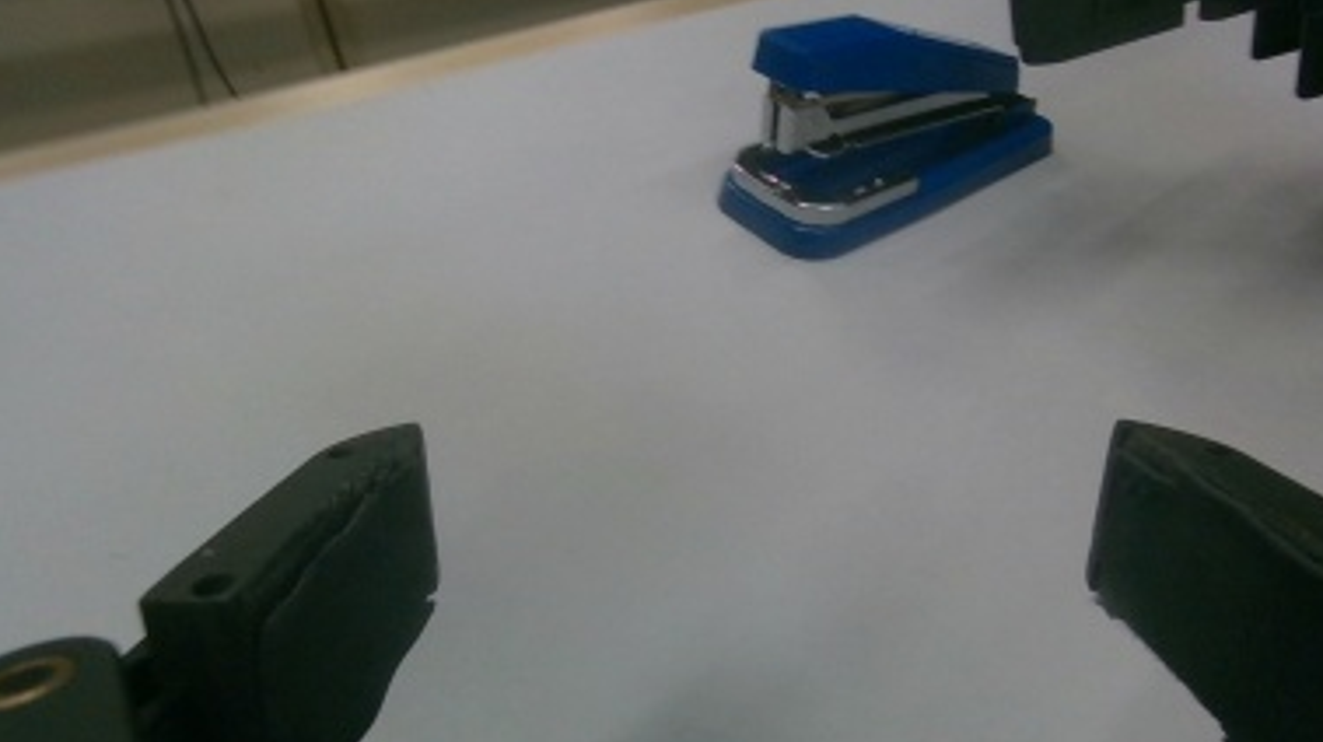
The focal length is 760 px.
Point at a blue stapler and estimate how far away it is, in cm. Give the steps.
Location: (901, 120)
Opposite edges: (868, 241), (918, 33)
Apparent size = √((918 − 868)² + (241 − 33)²) = 214 px
True size ≈ 6.8 cm
Depth = focal length × true size / apparent size = 760 × 6.8 / 214 = 24.1 cm
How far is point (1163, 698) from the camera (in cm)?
14.1
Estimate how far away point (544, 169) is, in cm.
29.5
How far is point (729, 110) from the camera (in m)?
0.330
